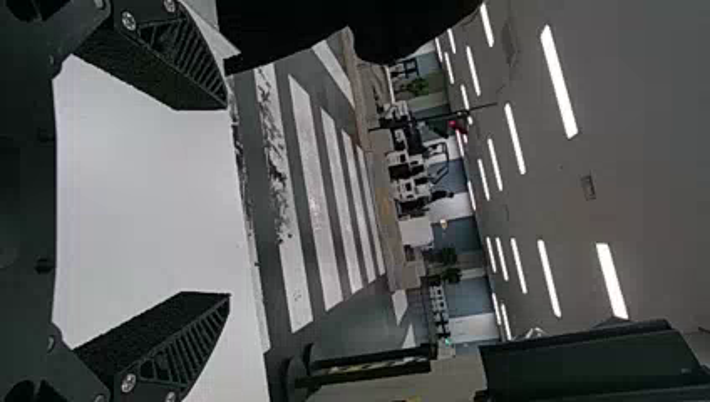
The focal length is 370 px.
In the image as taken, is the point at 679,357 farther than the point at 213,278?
Yes

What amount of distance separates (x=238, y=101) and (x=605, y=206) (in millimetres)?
3479

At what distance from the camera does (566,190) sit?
4.47 m

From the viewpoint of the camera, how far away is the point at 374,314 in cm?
496.5

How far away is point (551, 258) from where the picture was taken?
223.79 inches

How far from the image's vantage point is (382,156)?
309.22 inches

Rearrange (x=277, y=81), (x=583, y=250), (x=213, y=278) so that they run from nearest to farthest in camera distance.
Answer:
(x=213, y=278)
(x=277, y=81)
(x=583, y=250)

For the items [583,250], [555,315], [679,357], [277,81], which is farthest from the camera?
[555,315]

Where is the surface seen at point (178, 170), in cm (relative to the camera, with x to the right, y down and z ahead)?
(-27.4, -4.4, 54.5)

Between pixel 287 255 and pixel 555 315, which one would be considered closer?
pixel 287 255

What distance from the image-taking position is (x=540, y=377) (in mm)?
1386

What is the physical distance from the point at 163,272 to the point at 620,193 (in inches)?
147.53

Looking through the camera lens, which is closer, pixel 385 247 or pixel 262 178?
pixel 262 178

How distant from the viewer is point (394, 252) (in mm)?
7121

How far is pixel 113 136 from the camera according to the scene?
44.2 cm

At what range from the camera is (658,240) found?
2.77 meters

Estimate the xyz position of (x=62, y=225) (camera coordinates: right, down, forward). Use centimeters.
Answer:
(-29.9, 2.6, 36.2)

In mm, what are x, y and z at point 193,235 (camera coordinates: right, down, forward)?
(-253, 54, 547)

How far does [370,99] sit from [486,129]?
2967 millimetres

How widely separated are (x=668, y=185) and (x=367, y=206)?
163.07 inches

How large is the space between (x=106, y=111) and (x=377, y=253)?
5755 mm

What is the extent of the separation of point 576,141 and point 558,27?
1.21 m

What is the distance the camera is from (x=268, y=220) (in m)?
2.48
